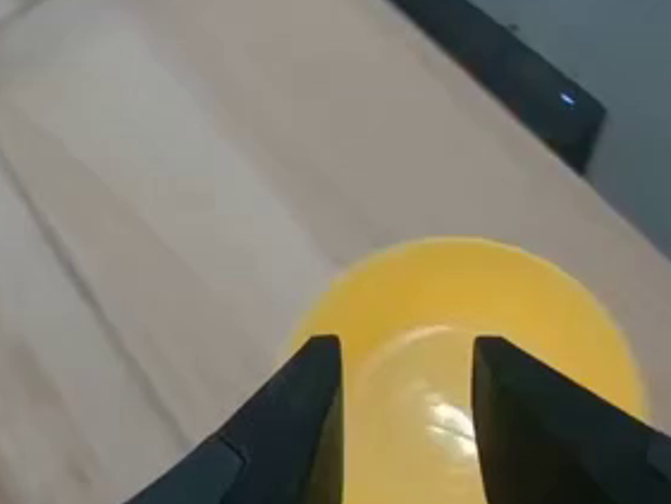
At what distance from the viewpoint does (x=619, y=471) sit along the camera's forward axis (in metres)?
0.07

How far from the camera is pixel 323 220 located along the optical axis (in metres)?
0.34

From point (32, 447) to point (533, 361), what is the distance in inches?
17.00

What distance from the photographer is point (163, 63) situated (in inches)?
15.08

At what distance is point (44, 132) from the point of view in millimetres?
374

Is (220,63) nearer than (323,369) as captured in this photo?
No

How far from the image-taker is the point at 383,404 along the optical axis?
0.29 metres

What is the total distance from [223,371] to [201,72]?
0.15 metres

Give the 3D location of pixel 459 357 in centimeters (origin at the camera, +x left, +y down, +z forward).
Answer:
(-4.6, 3.9, 29.1)

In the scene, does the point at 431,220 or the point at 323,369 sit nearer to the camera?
the point at 323,369

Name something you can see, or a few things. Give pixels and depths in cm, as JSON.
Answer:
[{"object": "yellow bowl", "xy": [454, 419], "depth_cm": 28.5}]

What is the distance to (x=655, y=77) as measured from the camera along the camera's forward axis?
1.49 meters

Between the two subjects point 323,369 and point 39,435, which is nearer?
point 323,369

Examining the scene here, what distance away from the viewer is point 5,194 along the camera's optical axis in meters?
0.54

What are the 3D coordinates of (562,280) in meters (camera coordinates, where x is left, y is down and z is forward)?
(-0.078, 0.010, 0.269)

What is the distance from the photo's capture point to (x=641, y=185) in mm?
1402

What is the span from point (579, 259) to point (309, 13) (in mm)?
180

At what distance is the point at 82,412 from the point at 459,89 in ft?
0.96
